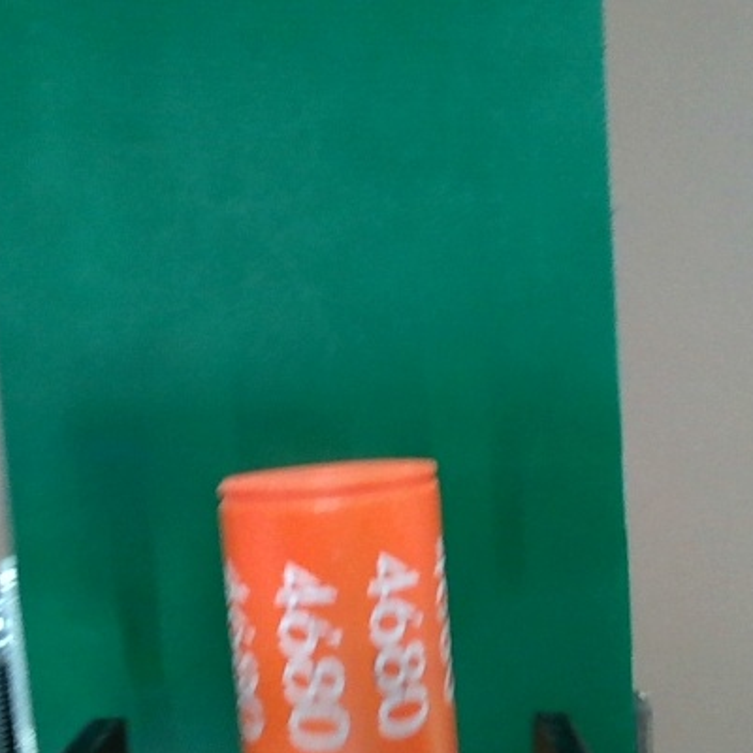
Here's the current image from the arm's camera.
Input: Is it an upward or downward move in the gripper's image to point at the orange cylinder at pixel (334,560)?
Options: up | down
Output: up
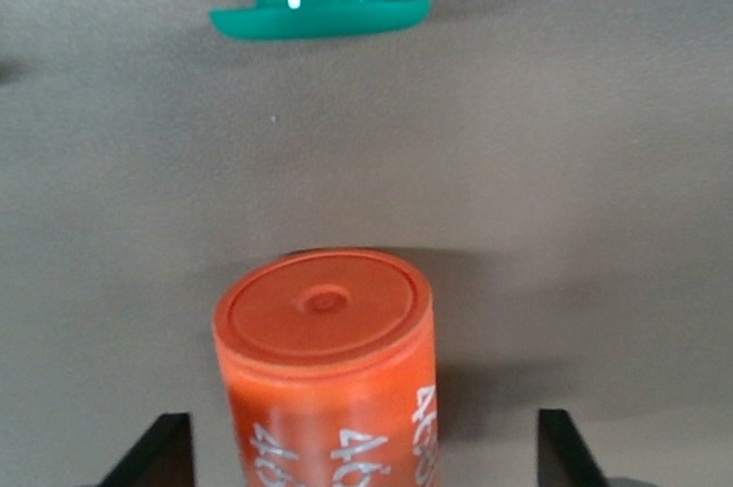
Input: Is it an upward or downward move in the gripper's image to point at the orange cylinder at pixel (326,347)?
Options: down | up
Output: up
